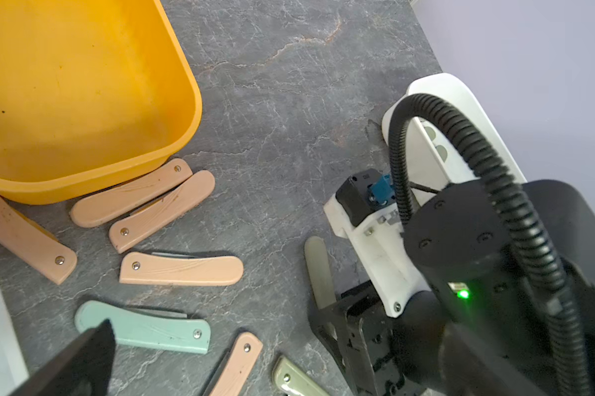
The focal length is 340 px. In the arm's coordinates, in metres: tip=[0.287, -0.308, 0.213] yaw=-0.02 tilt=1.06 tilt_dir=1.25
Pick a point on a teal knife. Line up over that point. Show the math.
Teal knife: at (158, 330)
Where the gripper would land: (143, 354)
Offset right in the picture ≈ 0.007 m
Offset up in the picture ≈ 0.015 m
Picture right, in the arm's axes = (cos(yaw), sin(yaw)) = (cos(-0.02), sin(-0.02)) = (1.000, -0.020)
Picture up, in the arm's axes = (-sin(yaw), cos(yaw)) = (0.020, 1.000)
Move = offset right × picture right + offset up × picture up = 0.007 × (1.000, -0.020) + 0.015 × (0.020, 1.000) = (0.007, 0.015) m
Target = tip + move = (0.287, -0.308) + (0.007, 0.015) = (0.294, -0.293) m
Length of the move = √(0.007² + 0.015²) = 0.017 m
Lined up to begin with (within 0.02 m)? 0.017 < 0.02, so yes
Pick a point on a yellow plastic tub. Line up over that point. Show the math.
Yellow plastic tub: at (58, 87)
Where the gripper would land: (143, 354)
Offset right in the picture ≈ -0.106 m
Offset up in the picture ≈ 0.190 m
Picture right, in the arm's axes = (cos(yaw), sin(yaw)) = (cos(-0.02), sin(-0.02)) = (1.000, -0.020)
Picture up, in the arm's axes = (-sin(yaw), cos(yaw)) = (0.020, 1.000)
Move = offset right × picture right + offset up × picture up = -0.106 × (1.000, -0.020) + 0.190 × (0.020, 1.000) = (-0.102, 0.192) m
Target = tip + move = (0.287, -0.308) + (-0.102, 0.192) = (0.185, -0.116) m
Length of the move = √((-0.102)² + 0.192²) = 0.217 m
Lined up to begin with (within 0.02 m)? 0.217 ≥ 0.02, so no
